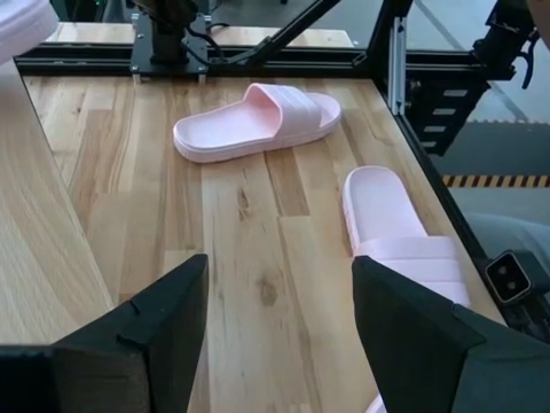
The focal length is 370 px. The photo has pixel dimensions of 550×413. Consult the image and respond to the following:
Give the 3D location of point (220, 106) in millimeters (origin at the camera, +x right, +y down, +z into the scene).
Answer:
(-88, -160, 590)

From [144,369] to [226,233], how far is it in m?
0.379

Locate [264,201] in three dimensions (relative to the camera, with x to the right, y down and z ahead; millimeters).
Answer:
(-15, -7, 475)

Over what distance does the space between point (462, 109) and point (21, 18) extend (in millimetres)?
763

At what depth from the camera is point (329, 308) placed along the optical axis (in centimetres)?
39.3

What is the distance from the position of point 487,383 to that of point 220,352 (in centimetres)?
32.6

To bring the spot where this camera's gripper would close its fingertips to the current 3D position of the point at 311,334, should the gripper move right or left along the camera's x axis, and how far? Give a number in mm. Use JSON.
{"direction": "right", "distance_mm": 32}

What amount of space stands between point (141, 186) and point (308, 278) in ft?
0.781

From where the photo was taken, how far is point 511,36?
27.06 inches

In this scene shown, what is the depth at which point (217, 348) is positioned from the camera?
1.147 feet

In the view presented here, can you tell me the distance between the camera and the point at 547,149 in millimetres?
2068

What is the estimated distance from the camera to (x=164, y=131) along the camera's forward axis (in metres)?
0.536

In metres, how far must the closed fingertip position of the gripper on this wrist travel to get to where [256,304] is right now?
0.286

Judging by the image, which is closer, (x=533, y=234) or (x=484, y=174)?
(x=533, y=234)

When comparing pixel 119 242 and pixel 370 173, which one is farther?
pixel 370 173

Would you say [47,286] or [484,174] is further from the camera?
[484,174]

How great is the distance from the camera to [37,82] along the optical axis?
574 mm

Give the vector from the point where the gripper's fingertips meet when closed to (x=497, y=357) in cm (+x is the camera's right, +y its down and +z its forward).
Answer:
(2.8, 0.1, -5.7)

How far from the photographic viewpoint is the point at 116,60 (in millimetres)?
610

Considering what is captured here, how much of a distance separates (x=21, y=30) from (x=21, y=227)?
16.5cm

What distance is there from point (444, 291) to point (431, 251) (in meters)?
0.040

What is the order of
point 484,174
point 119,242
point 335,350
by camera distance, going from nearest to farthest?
point 335,350 → point 119,242 → point 484,174

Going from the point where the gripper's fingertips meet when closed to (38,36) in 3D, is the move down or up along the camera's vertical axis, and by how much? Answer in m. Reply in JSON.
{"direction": "up", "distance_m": 0.161}

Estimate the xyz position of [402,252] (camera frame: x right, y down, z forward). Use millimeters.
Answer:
(127, 46, 379)

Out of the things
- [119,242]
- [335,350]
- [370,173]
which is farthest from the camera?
[370,173]

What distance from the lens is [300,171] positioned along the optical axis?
0.518 meters

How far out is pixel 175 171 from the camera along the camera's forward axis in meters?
0.488
